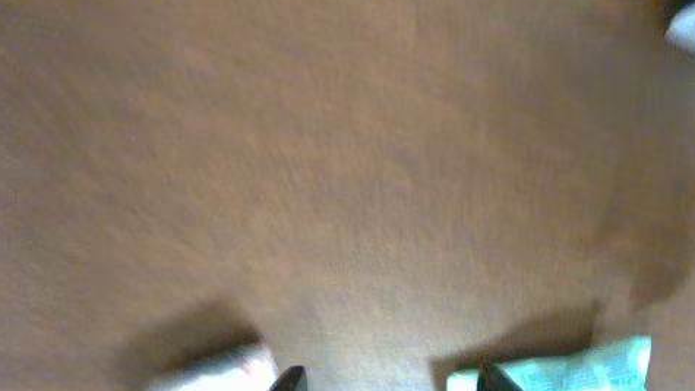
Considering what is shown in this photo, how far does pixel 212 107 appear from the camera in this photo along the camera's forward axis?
0.21 meters

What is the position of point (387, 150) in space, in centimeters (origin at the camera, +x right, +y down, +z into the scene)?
(2.0, -2.2, 23.6)

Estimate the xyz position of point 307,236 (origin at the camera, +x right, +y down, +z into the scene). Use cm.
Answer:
(-1.8, 2.0, 22.8)

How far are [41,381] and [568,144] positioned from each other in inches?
11.10

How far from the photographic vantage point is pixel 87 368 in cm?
20.7

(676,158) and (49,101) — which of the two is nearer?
(49,101)

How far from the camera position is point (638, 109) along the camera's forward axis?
10.99 inches

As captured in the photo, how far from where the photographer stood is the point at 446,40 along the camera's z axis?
9.46 inches

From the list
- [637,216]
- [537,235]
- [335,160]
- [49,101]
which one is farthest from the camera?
[637,216]

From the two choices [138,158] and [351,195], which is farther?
[351,195]

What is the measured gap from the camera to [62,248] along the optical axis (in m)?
0.20

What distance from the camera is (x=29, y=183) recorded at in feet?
0.65

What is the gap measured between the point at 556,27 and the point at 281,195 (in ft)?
0.58

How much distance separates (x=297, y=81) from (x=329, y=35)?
0.03 meters

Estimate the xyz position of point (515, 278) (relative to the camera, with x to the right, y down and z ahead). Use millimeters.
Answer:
(97, 48, 264)

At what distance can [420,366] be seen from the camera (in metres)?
0.25

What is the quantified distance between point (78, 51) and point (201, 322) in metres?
0.12

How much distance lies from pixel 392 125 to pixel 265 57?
66mm

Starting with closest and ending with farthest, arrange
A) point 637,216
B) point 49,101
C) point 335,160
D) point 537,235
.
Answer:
1. point 49,101
2. point 335,160
3. point 537,235
4. point 637,216

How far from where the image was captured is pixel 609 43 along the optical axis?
269 mm

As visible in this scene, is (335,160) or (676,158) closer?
(335,160)

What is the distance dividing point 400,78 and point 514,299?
14.0 cm

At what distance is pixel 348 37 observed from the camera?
227 mm
